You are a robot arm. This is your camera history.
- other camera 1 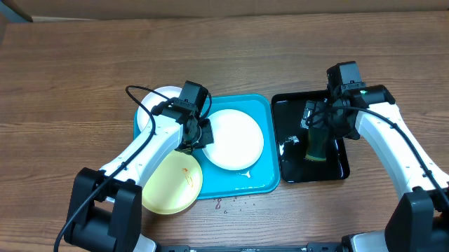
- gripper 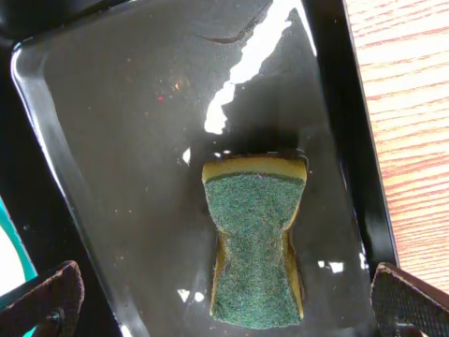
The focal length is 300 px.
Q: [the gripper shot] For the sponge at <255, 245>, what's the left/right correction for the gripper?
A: Right 0.015 metres
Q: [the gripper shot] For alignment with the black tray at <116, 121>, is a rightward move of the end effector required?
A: No
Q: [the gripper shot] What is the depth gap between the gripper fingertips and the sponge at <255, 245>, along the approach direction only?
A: 0.057 metres
